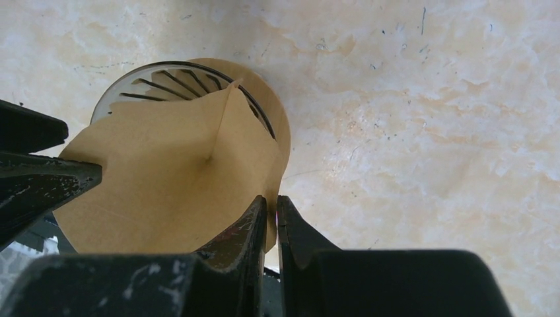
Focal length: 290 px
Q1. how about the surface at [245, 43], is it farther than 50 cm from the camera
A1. no

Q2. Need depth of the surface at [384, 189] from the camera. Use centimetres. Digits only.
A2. 33.2

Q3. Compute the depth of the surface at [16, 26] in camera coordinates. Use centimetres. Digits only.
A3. 30.1

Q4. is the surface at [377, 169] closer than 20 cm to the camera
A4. no

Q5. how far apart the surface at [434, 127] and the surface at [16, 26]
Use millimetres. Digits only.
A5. 461

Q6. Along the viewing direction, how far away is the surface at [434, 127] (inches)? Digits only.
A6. 12.1

